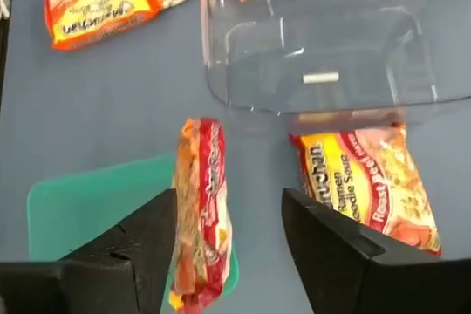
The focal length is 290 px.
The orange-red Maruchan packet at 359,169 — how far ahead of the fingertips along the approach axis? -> Approx. 148 mm.
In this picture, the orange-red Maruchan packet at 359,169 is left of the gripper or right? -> Right!
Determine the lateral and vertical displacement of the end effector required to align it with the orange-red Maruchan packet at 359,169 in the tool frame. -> Right by 131 mm, down by 50 mm.
